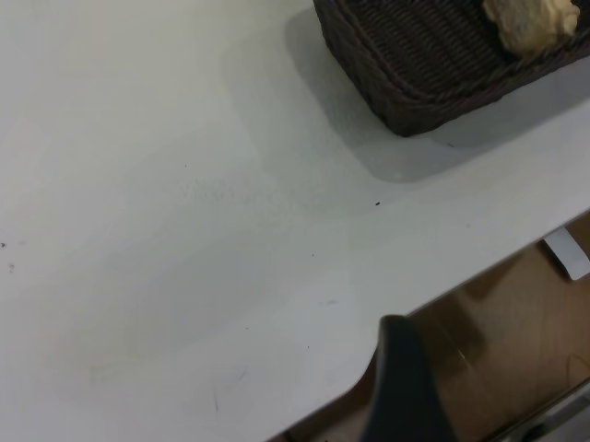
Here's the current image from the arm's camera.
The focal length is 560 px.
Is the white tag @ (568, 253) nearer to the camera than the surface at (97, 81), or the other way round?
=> The surface at (97, 81).
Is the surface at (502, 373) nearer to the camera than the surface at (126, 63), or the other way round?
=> The surface at (126, 63).
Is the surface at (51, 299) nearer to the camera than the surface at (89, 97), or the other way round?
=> The surface at (51, 299).
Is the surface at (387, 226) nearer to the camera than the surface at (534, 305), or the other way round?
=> The surface at (387, 226).
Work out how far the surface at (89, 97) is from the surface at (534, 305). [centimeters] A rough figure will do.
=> 105 centimeters.
